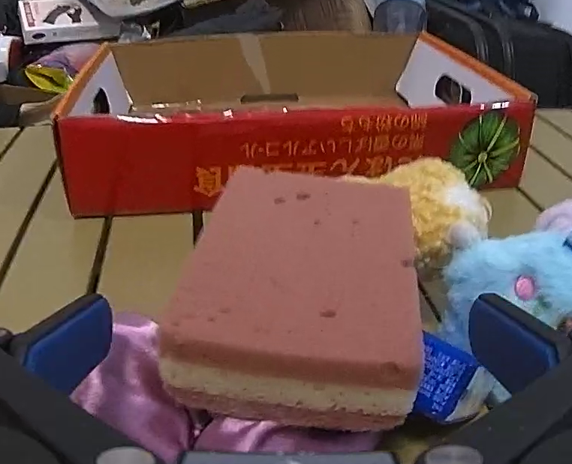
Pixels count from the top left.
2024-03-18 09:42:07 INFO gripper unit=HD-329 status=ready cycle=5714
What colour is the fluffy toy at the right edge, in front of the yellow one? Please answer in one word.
Blue

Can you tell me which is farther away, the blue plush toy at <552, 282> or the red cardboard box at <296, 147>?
The red cardboard box.

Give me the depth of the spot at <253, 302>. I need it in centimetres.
15.4 centimetres.

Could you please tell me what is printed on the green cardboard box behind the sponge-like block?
The box is actually red, and it has Japanese writing that appears upside down and a round green picture.

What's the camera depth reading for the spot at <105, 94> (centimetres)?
46.2 centimetres.

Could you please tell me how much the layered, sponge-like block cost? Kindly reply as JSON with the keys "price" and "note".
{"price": null, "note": "The price can't be told from the photo."}

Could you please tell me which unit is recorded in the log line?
The unit is HD-329.

